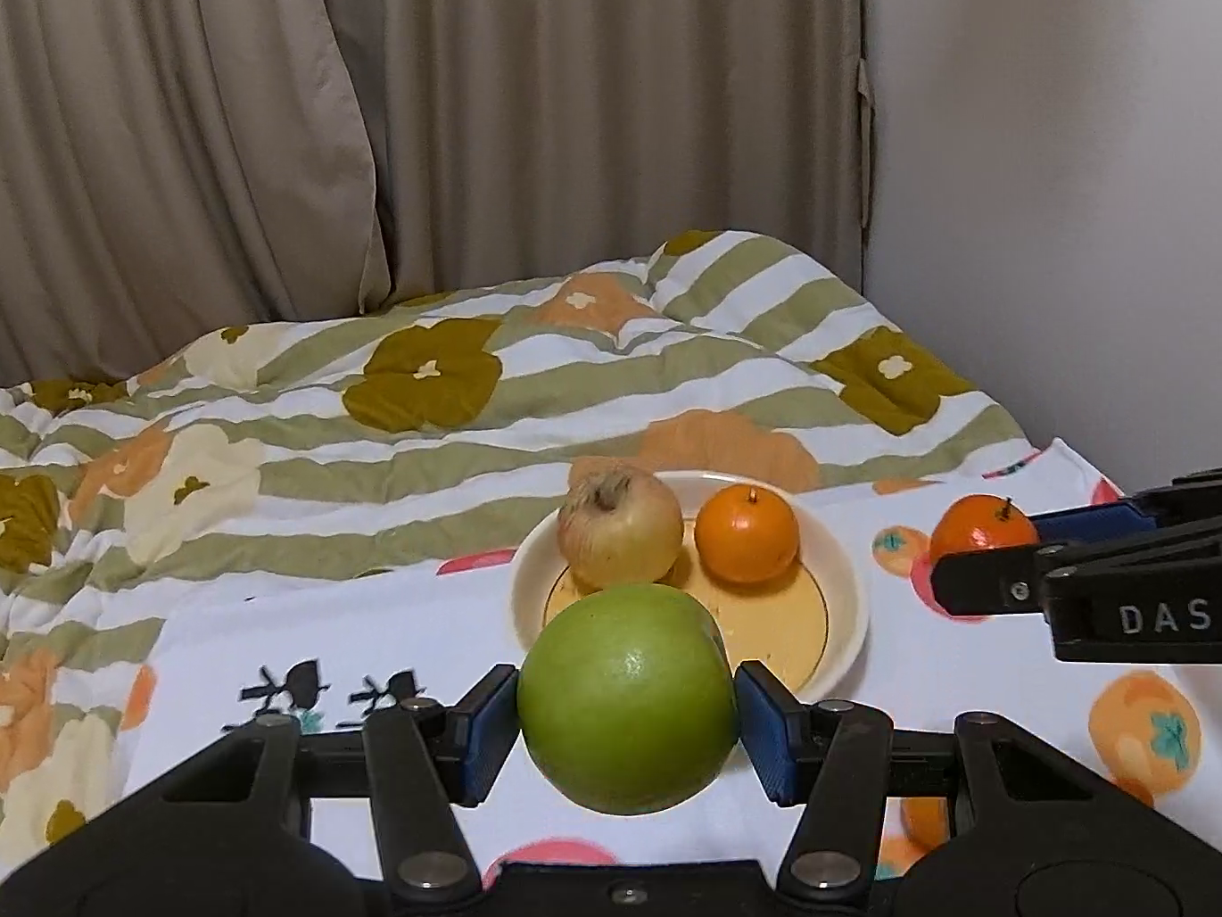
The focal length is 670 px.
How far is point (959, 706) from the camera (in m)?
0.321
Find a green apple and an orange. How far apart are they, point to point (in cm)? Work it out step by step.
Green apple: pixel (626, 682), depth ≈ 12.5 cm
Orange: pixel (745, 530), depth ≈ 36.9 cm
Offset in the image plane ≈ 7.1 cm
Depth offset = 36.9 - 12.5 = 24.4 cm
Straight-line distance = √(offset in the image plane² + depth offset²) = √(7.1² + 24.4²) = 25.4 cm
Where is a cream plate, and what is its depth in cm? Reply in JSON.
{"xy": [805, 626], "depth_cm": 36.4}
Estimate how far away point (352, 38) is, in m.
0.885
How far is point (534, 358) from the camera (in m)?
0.906
